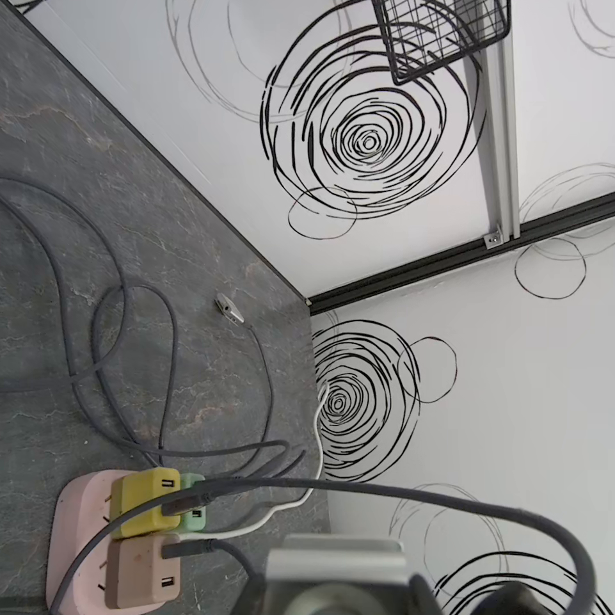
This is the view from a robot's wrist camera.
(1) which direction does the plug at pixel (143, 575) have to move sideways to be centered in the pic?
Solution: right
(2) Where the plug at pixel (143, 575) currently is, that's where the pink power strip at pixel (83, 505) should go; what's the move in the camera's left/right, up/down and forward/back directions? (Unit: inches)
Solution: 2 in to the right, 2 in down and 1 in back
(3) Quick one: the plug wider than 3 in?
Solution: nope
